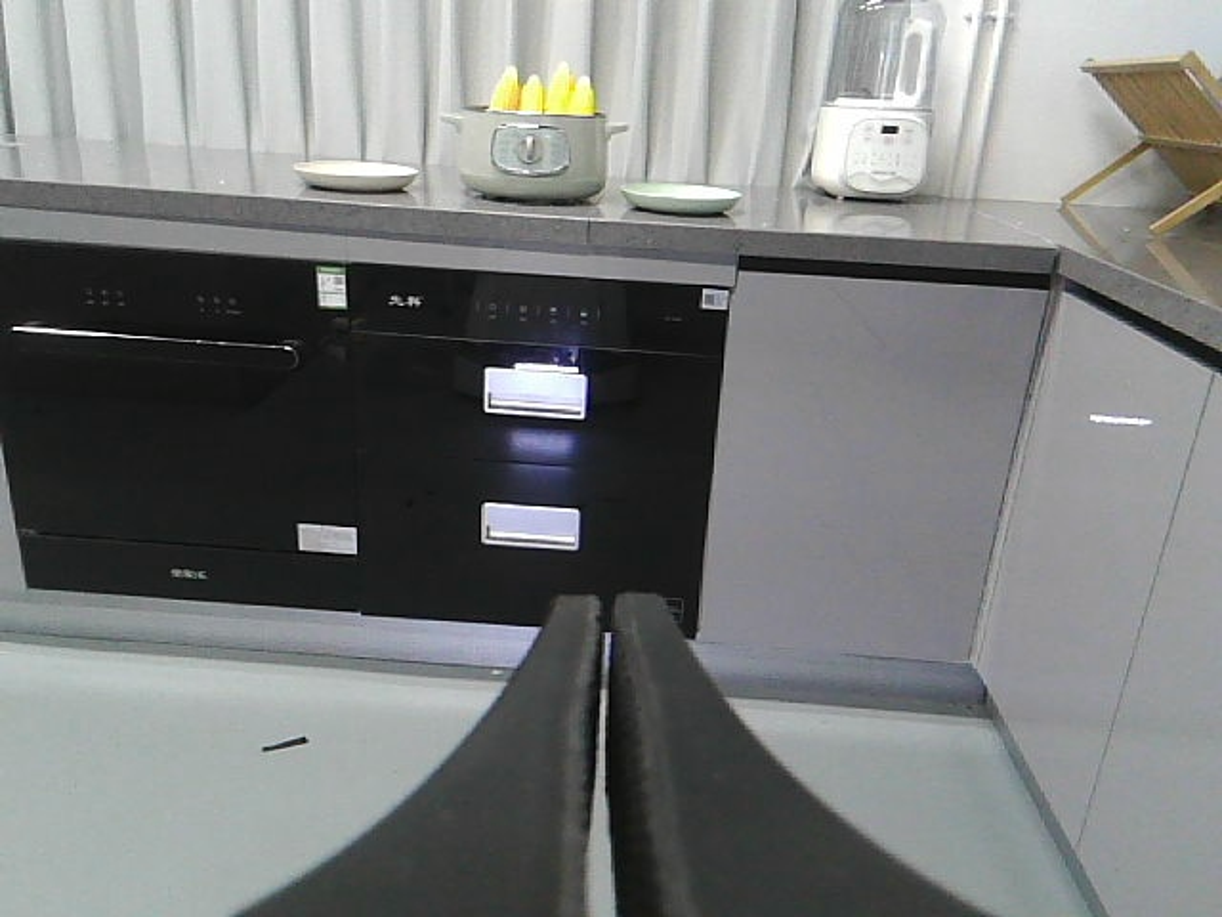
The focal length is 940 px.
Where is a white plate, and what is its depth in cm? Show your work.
Location: (340, 176)
Endpoints: (300, 175), (415, 175)
Size in pixels = 415 − 300 = 115 px
Actual size ≈ 17.8 cm
Distance = focal length × actual size ÷ size in pixels = 940 × 17.8 ÷ 115 = 145.5 cm
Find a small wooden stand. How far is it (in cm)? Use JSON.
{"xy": [1169, 96], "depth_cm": 161.7}
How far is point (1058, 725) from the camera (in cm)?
129.9
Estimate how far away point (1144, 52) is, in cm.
183.8
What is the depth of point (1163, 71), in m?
1.56
